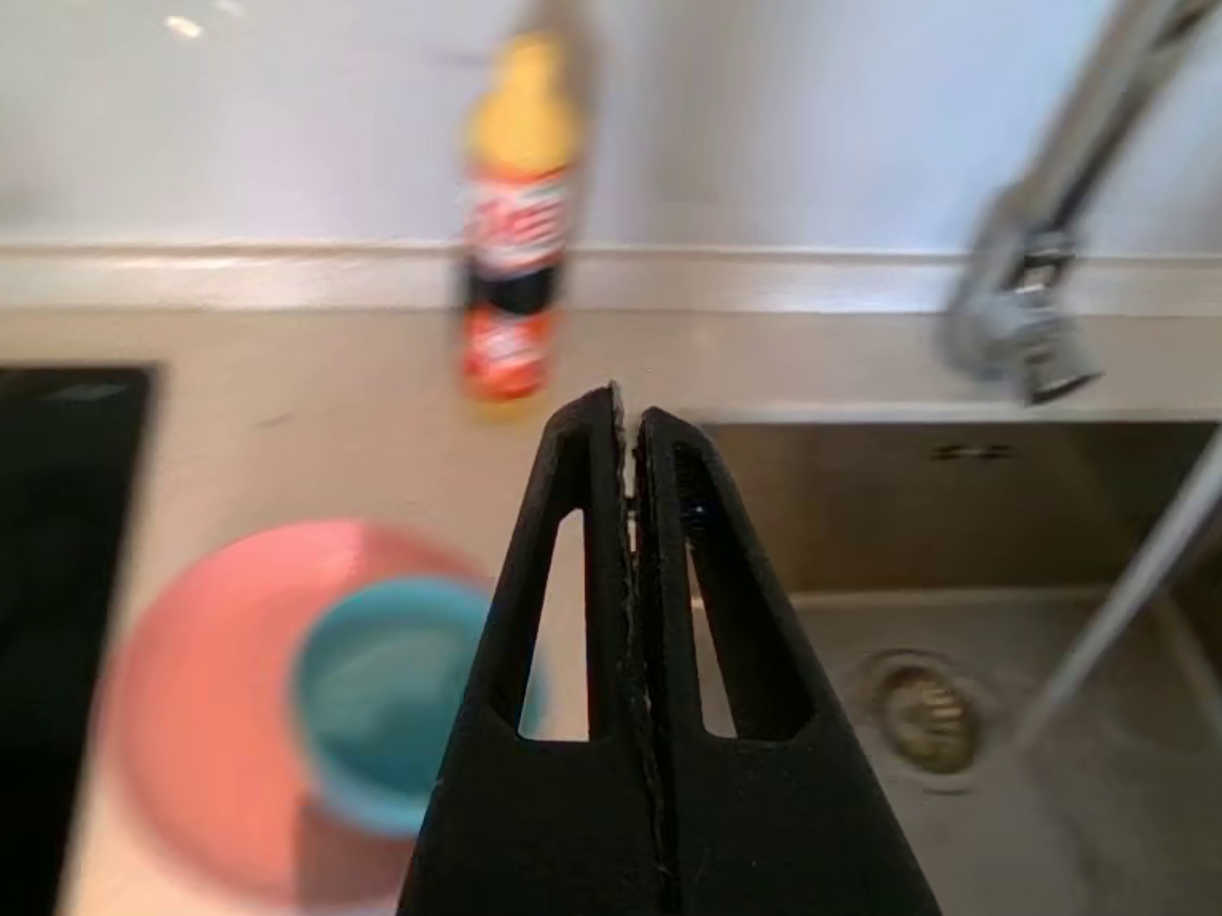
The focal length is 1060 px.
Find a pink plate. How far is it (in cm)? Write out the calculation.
Position in the image: (199, 690)
Endpoints: (228, 886), (330, 520)
Apparent size = √((330 - 228)² + (886 - 520)²) = 380 px
Physical size ≈ 18.7 cm
Distance = focal length × physical size / apparent size = 1060 × 18.7 / 380 = 52.2 cm
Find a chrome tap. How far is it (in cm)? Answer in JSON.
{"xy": [1006, 332], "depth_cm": 66.7}
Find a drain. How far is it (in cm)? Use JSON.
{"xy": [921, 711], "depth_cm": 80.0}
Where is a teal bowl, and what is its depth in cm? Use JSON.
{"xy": [383, 663], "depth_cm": 52.5}
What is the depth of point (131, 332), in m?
0.681
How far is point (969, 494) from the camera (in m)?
0.757
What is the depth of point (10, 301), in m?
0.681
